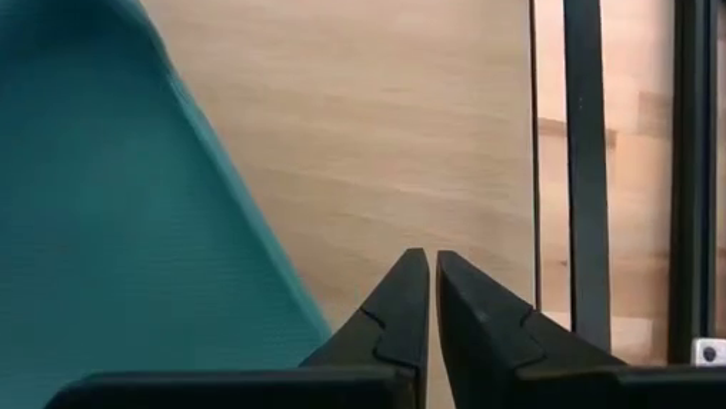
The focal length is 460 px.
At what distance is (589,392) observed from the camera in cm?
4.3

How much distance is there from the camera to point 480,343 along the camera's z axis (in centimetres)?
7.3

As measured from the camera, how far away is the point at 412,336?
0.067 m

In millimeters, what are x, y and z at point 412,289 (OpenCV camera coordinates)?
(9, 15, 83)

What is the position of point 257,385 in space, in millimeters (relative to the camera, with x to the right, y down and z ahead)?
(-8, 14, 36)

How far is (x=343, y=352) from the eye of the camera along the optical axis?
6.3 cm

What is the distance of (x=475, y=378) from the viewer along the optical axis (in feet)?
0.256

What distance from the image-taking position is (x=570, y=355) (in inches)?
2.42

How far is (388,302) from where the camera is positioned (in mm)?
78

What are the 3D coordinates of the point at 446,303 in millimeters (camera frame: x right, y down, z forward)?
(17, 20, 94)

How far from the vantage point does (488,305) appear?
78 mm

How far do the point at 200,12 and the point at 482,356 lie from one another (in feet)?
0.762

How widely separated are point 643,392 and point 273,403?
29 mm

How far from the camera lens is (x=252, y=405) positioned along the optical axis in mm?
37
